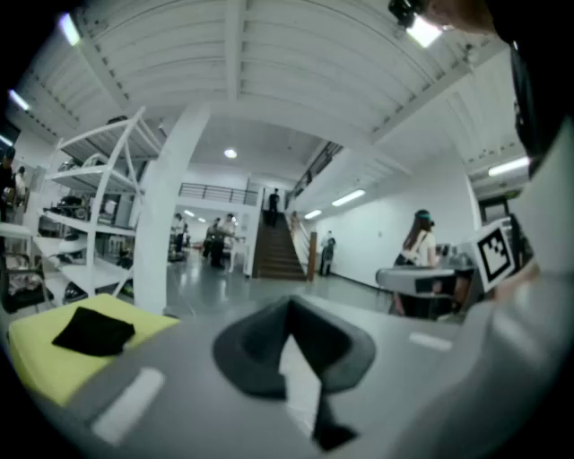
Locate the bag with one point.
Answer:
(92, 330)

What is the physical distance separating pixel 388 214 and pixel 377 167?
1127mm

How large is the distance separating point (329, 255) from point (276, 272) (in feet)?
6.662

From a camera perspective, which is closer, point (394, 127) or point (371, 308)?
point (394, 127)

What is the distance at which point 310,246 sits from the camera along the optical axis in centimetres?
330.5

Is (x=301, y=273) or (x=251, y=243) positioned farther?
(x=301, y=273)

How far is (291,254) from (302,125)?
340.7cm

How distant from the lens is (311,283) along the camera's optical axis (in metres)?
3.053

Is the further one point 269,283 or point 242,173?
point 242,173

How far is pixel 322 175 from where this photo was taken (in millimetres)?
3369

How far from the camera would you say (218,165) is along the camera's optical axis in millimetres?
6422

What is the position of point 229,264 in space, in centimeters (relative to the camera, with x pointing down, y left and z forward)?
(111.1, 187.9, 402.7)

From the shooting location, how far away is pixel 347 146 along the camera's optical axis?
5.846ft

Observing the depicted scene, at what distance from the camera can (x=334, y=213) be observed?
16.244ft

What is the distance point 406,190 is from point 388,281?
10.987ft

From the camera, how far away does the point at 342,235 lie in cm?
439.4

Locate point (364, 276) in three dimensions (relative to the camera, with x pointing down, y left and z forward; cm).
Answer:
(126.2, -205.8, 327.7)

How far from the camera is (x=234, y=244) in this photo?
3222mm
